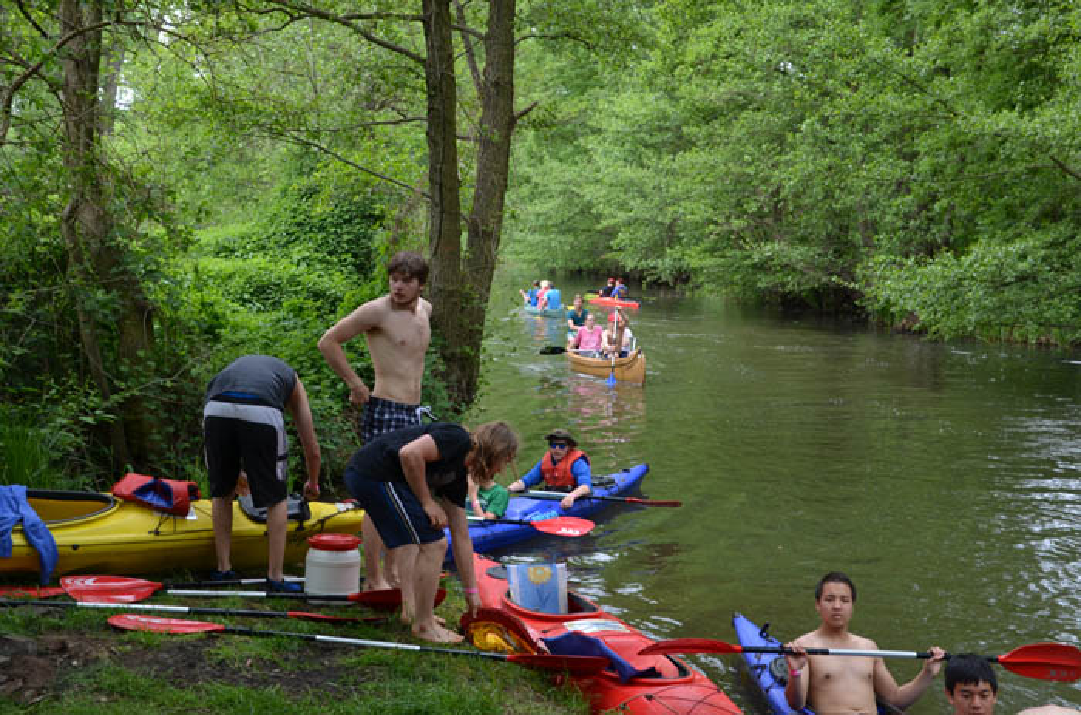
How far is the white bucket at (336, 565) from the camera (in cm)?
486.3
